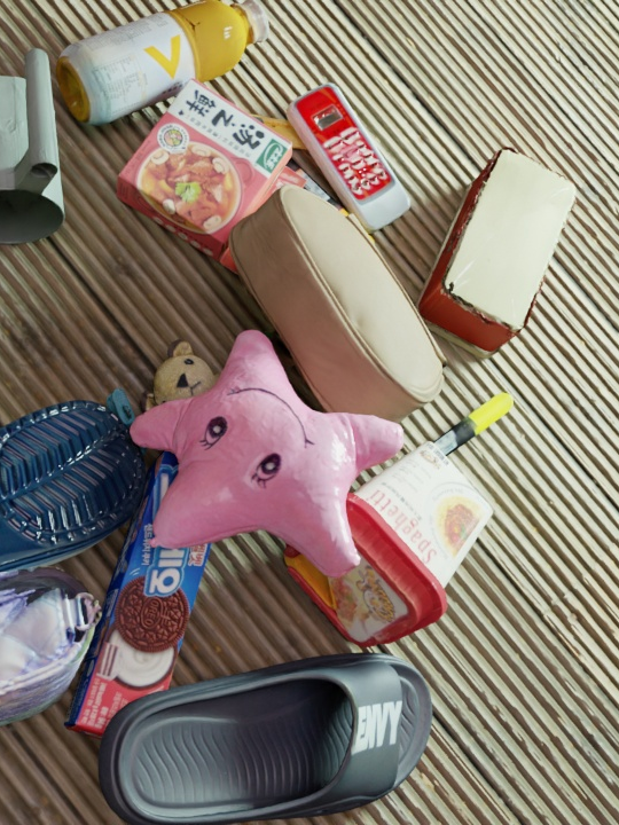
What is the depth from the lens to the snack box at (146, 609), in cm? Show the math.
Opposite edges: (174, 455), (83, 733)
True size parallel to the image plane ~ 21.0 cm
Size in the image = sqrt((174 - 83)**2 + (733 - 455)**2) = 293 px
Focal length ~ 1050 px
Distance from the camera = focal length * true size / size in the image = 1050 * 21.0 / 293 = 75.3 cm
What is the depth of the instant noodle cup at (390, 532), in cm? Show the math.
Opposite edges: (327, 617), (478, 489)
True size parallel to the image plane ~ 15.0 cm
Size in the image = sqrt((478 - 327)**2 + (617 - 489)**2) = 198 px
Distance from the camera = focal length * true size / size in the image = 1050 * 15.0 / 198 = 79.5 cm
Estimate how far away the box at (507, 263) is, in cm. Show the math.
Opposite edges: (536, 161), (457, 343)
True size parallel to the image plane ~ 17.2 cm
Size in the image = sqrt((536 - 457)**2 + (343 - 161)**2) = 198 px
Distance from the camera = focal length * true size / size in the image = 1050 * 17.2 / 198 = 91.2 cm
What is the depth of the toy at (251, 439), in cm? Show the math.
Opposite edges: (131, 439), (404, 439)
True size parallel to the image plane ~ 18.8 cm
Size in the image = 404 - 131 = 273 px
Distance from the camera = focal length * true size / size in the image = 1050 * 18.8 / 273 = 72.3 cm
